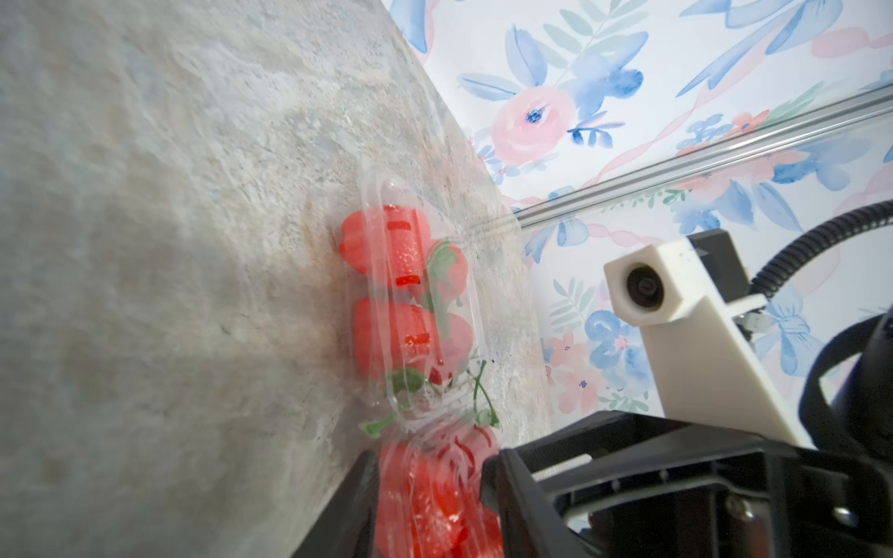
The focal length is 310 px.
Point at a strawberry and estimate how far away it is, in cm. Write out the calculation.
Position in the image: (392, 225)
Endpoints: (343, 239), (424, 250)
Span in the image = √((424 − 343)² + (250 − 239)²) = 82 px
Physical span ≈ 3.7 cm
Depth = focal length × physical span ÷ span in the image = 310 × 3.7 ÷ 82 = 14.0 cm
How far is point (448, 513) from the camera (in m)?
0.11
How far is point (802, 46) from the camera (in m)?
0.40
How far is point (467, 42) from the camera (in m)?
0.34
